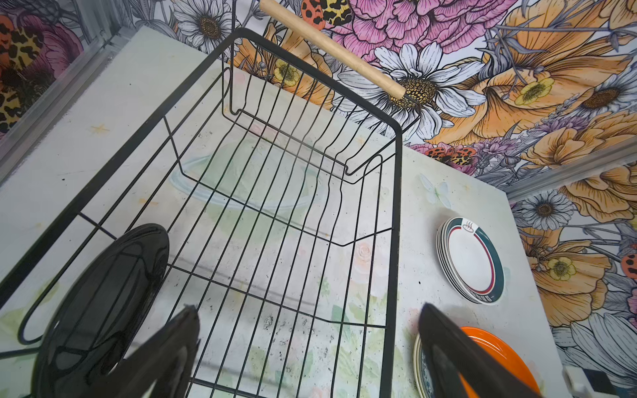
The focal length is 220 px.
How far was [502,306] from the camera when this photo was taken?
53.7cm

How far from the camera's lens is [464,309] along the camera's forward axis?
0.485 m

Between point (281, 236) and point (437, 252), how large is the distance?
1.224ft

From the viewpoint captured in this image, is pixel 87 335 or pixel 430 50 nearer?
pixel 87 335

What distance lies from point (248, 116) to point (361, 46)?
26.2 cm

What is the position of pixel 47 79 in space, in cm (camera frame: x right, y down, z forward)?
(-44.3, -17.7, 37.6)

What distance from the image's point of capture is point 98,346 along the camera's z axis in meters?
0.215

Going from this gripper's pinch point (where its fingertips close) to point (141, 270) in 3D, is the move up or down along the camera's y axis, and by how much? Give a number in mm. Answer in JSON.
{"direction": "down", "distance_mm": 30}

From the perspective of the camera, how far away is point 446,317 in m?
0.083

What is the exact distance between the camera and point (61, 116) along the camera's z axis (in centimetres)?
33.6

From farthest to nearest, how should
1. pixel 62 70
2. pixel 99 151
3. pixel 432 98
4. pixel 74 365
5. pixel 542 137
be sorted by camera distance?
pixel 542 137 → pixel 432 98 → pixel 62 70 → pixel 99 151 → pixel 74 365

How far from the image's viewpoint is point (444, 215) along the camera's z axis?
23.16 inches

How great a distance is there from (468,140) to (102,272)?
774 mm

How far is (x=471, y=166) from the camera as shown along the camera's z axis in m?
0.706

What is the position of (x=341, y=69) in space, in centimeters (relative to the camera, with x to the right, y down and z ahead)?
(6.8, -25.0, 48.8)

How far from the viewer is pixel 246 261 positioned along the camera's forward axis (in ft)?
1.149

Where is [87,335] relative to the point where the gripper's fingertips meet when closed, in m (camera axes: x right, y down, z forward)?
(-0.193, 0.066, 0.101)

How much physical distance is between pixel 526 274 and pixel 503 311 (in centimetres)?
18.0

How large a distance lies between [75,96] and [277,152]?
0.335 m

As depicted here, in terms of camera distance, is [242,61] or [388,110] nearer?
[242,61]

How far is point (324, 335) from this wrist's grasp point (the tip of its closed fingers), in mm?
308

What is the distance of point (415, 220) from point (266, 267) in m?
0.371

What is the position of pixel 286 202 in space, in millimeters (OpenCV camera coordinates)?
(-44, 18, 415)

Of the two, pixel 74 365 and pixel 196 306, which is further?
pixel 196 306

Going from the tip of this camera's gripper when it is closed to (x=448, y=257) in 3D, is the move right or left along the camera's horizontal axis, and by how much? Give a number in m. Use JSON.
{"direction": "right", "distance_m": 0.295}

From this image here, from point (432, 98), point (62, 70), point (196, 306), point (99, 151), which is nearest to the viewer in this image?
point (196, 306)

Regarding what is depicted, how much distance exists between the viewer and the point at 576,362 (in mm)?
570
